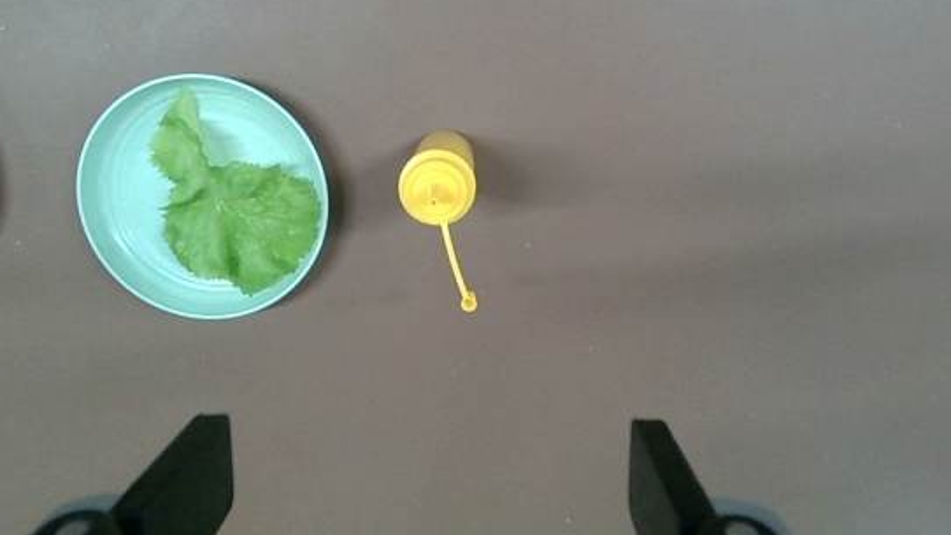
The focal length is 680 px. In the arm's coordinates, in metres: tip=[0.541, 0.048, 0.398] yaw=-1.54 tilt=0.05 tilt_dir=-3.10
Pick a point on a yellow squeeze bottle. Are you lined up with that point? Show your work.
Yellow squeeze bottle: pixel (436, 179)
Going straight down, the gripper lands at: (459, 217)
Gap right in the image: about -0.014 m
Gap up in the image: about 0.023 m
Image right, in the arm's axes = (cos(yaw), sin(yaw)) = (cos(-1.54), sin(-1.54)) = (0.031, -1.000)
Image up, in the arm's axes = (-sin(yaw), cos(yaw)) = (1.000, 0.031)
Move = gap right * image right + gap up * image up = -0.014 * (0.031, -1.000) + 0.023 * (1.000, 0.031) = (0.023, 0.015) m
New position = tip + move = (0.541, 0.048) + (0.023, 0.015) = (0.564, 0.063) m
Distance to move = sqrt(0.023^2 + 0.015^2) = 0.027 m
Lined up (within 0.02 m)? 0.027 >= 0.02, so no
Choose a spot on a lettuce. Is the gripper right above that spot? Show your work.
Lettuce: pixel (241, 220)
Going straight down, the gripper lands at: (459, 217)
Gap right in the image: about -0.180 m
Gap up in the image: about -0.027 m
Image right, in the arm's axes = (cos(yaw), sin(yaw)) = (cos(-1.54), sin(-1.54)) = (0.031, -1.000)
Image up, in the arm's axes = (-sin(yaw), cos(yaw)) = (1.000, 0.031)
Move = gap right * image right + gap up * image up = -0.180 * (0.031, -1.000) + (-0.027) * (1.000, 0.031) = (-0.033, 0.179) m
New position = tip + move = (0.541, 0.048) + (-0.033, 0.179) = (0.508, 0.227) m
Distance to move = sqrt((-0.033)^2 + 0.179^2) = 0.182 m
Lined up (within 0.02 m)? 0.182 >= 0.02, so no
